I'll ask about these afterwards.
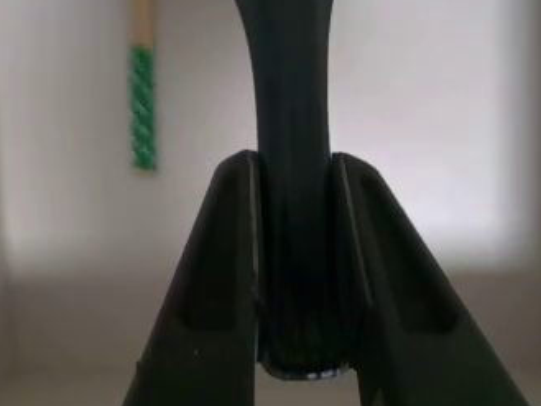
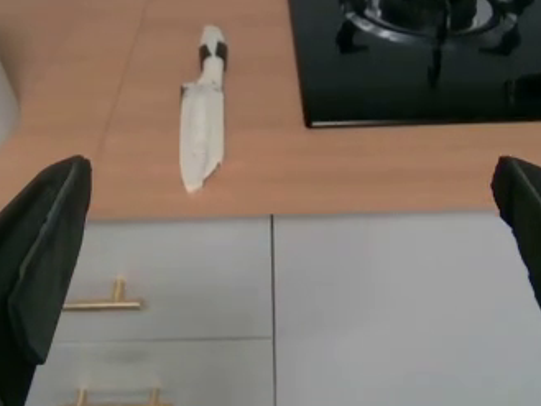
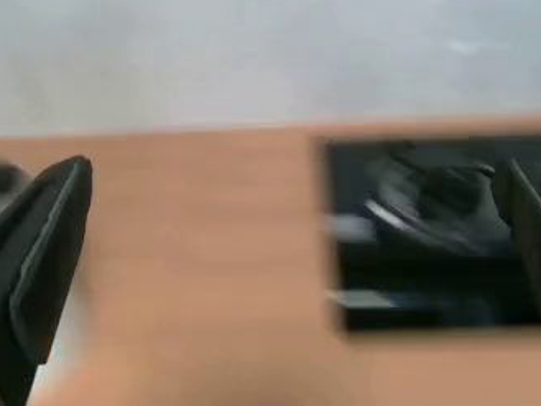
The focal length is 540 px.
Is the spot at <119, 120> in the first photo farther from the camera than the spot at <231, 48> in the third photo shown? no
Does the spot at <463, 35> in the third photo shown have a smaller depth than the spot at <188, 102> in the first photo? no
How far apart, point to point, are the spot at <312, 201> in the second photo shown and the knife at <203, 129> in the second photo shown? 121 mm
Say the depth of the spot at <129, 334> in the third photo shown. 570 mm
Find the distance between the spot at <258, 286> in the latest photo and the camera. 615 mm
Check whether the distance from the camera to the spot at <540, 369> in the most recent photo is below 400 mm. no
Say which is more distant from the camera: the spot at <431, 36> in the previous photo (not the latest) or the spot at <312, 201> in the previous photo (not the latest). the spot at <431, 36> in the previous photo (not the latest)
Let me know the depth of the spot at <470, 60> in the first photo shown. 319 mm
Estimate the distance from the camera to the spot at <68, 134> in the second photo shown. 491 mm
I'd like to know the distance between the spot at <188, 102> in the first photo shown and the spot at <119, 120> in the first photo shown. 44 mm
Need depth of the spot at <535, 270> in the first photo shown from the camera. 344 mm
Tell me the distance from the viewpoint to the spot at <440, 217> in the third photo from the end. 334 mm
